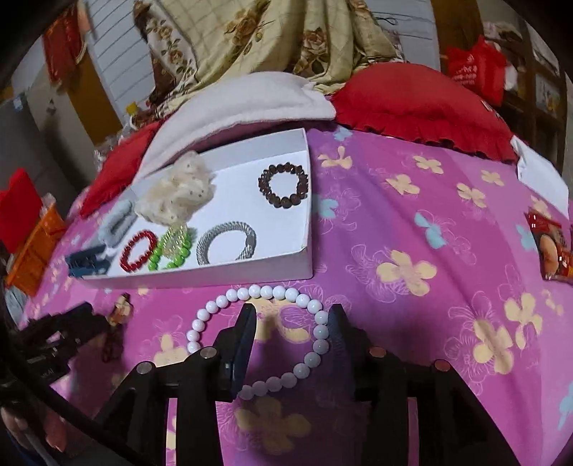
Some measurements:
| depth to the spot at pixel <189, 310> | 164 mm |
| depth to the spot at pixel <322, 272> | 157 mm |
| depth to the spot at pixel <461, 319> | 106 mm |
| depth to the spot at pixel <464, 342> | 97 mm |
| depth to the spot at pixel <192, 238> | 218 mm |
